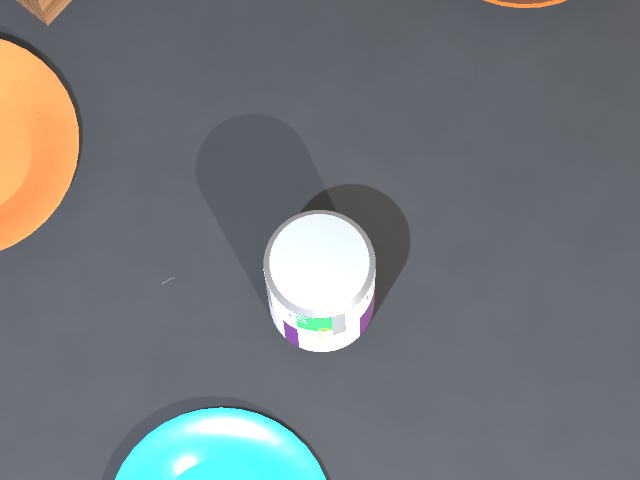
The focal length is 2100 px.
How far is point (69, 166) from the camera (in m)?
1.492
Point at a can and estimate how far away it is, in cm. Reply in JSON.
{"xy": [320, 280], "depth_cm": 137.6}
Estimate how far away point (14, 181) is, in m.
1.509
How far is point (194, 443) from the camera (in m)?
1.449
